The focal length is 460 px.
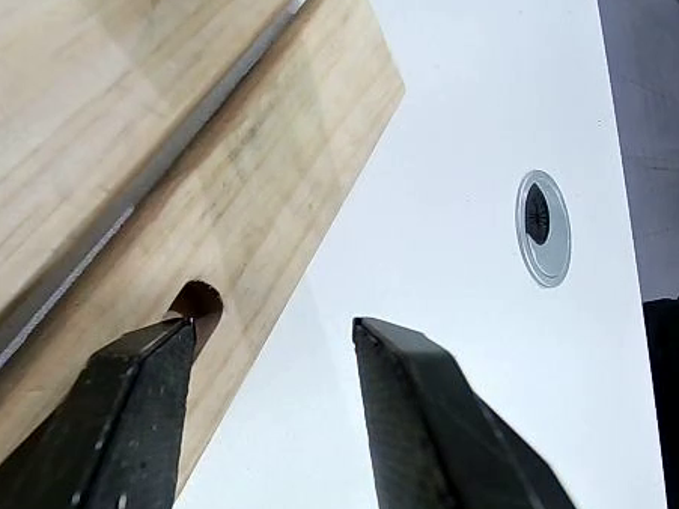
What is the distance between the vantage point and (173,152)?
0.107 metres

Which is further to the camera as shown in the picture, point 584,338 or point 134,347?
point 584,338

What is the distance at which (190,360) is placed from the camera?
0.297 ft

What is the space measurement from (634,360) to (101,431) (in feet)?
1.109

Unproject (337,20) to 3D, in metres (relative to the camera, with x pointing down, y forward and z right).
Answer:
(-0.070, 0.148, -0.001)

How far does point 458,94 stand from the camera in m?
0.209

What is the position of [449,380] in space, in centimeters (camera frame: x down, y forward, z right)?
(1.9, 7.0, 1.6)

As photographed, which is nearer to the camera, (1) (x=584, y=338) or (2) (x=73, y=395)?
(2) (x=73, y=395)

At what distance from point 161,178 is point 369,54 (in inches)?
3.40

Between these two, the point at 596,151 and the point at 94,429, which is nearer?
the point at 94,429

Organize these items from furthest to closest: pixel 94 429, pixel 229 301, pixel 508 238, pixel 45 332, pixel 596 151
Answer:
pixel 596 151 > pixel 508 238 > pixel 229 301 > pixel 45 332 > pixel 94 429

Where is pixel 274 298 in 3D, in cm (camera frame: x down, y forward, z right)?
(1.2, 11.8, -1.7)

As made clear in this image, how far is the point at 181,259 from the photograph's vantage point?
0.321ft

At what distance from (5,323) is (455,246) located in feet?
0.523

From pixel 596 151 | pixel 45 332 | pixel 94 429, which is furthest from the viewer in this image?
pixel 596 151

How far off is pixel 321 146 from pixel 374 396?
0.248 ft

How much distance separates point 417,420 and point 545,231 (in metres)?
0.209

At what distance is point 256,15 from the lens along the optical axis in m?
0.130

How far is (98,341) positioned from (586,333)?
260 mm

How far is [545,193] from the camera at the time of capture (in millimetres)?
255

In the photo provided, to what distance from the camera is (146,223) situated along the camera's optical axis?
92 mm

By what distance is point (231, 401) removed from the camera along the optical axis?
105 millimetres

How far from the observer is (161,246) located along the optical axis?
94 millimetres
